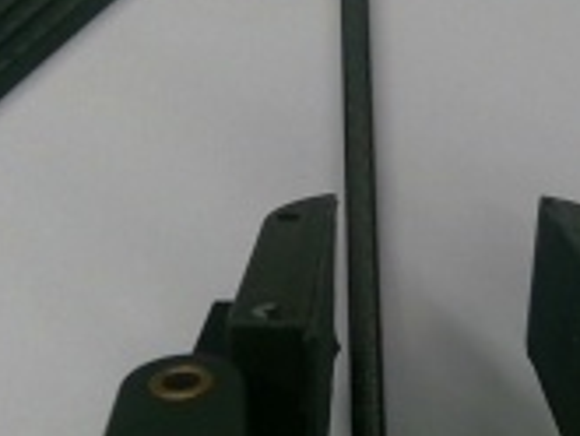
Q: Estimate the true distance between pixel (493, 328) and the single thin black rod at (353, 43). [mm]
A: Approximately 64 millimetres.
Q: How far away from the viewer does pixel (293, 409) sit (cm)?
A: I'd estimate 7.2 centimetres.
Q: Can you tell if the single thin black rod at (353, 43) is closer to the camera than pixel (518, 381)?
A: no
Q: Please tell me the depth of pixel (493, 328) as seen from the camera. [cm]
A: Roughly 12.2 centimetres from the viewpoint.
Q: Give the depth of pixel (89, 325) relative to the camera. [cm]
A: The depth is 13.2 centimetres.
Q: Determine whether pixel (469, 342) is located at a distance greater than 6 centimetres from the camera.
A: yes
